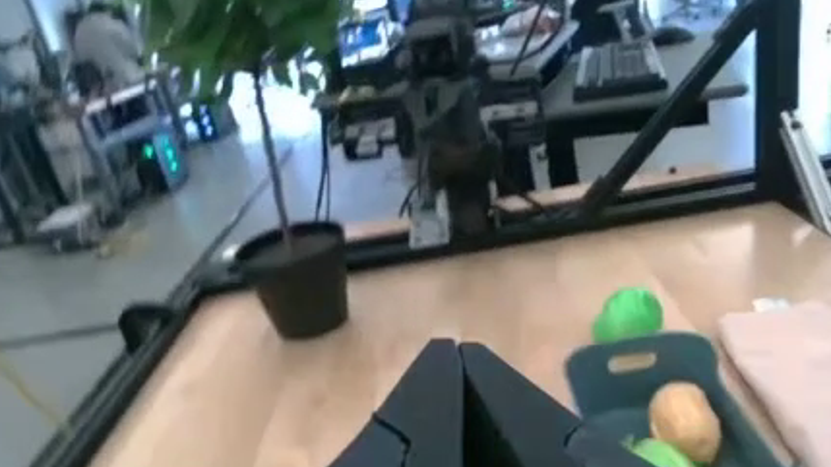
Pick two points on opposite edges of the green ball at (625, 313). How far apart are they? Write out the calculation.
Real size ≈ 5.2 cm
Edges: (598, 319), (661, 307)
Size in the image = sqrt((661 - 598)^2 + (319 - 307)^2) = 64 px
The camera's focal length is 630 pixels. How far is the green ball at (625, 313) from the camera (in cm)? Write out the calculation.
Depth = focal length * real size / size in the image = 630 * 5.2 / 64 = 51.2 cm
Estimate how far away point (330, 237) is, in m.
0.697
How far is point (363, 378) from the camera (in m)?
0.585
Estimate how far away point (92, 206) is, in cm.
455.4
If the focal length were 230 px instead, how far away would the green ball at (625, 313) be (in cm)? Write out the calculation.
Depth = focal length * real size / size in the image = 230 * 5.2 / 64 = 18.7 cm
